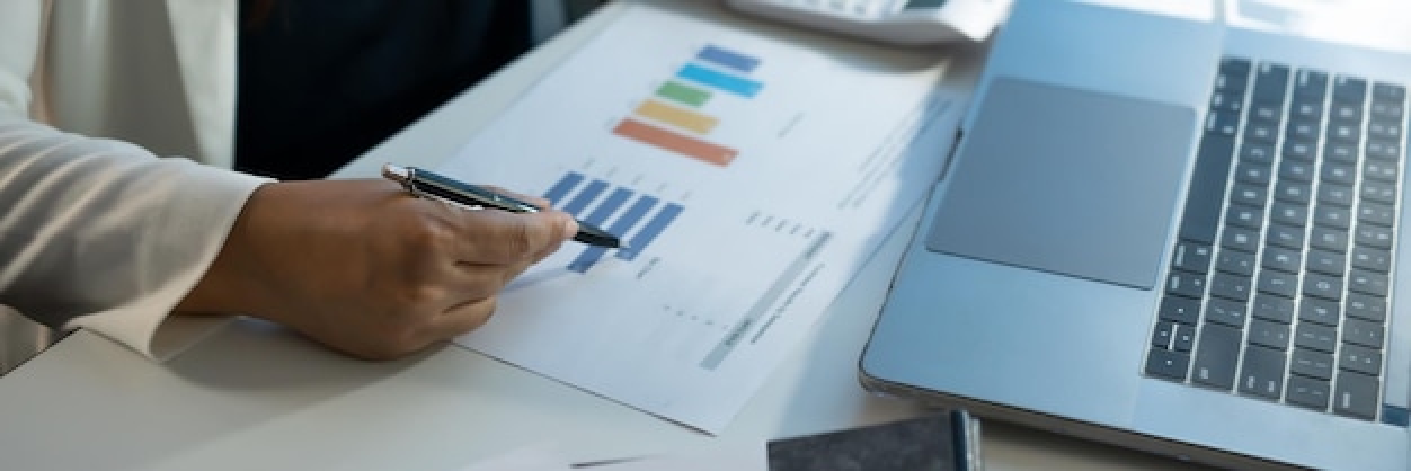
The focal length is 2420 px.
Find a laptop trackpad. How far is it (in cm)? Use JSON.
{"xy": [1067, 183], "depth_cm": 108.6}
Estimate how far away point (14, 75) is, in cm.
114.9
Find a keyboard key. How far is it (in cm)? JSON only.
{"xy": [1207, 188], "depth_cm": 108.0}
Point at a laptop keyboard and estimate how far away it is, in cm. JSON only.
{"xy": [1285, 242], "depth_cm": 104.3}
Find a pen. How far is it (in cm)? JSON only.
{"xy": [483, 199], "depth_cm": 103.1}
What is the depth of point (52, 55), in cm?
121.6
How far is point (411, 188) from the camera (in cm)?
103.1
